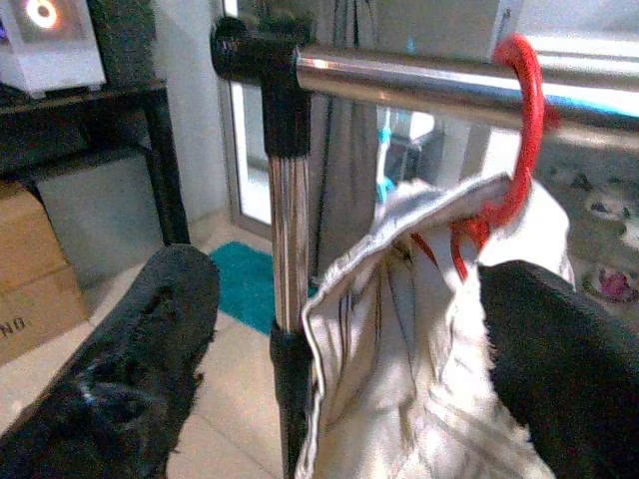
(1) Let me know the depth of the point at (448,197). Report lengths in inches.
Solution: Looks like 7.0 in.
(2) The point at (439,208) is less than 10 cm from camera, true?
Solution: No.
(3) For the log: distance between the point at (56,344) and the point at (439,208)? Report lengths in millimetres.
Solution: Approximately 1286 mm.
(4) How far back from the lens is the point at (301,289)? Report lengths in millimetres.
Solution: 242 mm.
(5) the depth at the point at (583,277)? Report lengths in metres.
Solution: 0.701 m or so.
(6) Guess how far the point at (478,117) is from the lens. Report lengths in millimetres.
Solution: I'd estimate 157 mm.
